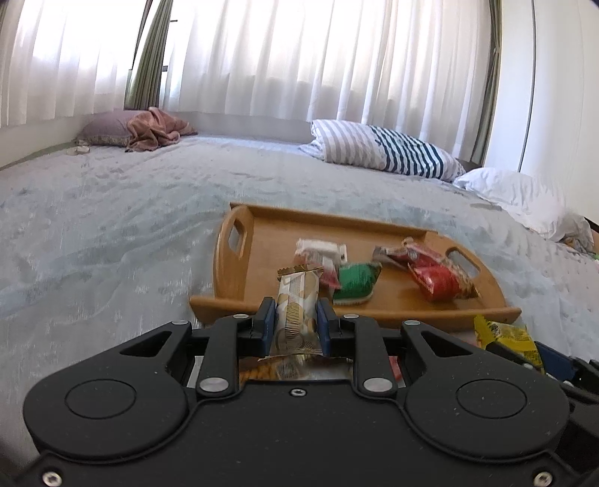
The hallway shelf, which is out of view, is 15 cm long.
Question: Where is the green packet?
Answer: On the wooden tray

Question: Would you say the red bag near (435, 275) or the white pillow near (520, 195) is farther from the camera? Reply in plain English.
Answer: the white pillow

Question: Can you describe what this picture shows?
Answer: A black gripper holds a small wrapped packet in front of a wooden tray with several colourful packets, with pillows and curtained windows behind.

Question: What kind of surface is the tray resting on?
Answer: A bed with a grey-blue cover

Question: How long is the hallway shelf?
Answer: The hallway shelf is 15 cm long.

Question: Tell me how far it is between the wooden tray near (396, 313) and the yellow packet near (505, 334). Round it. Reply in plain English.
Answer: Approximately 4 in.

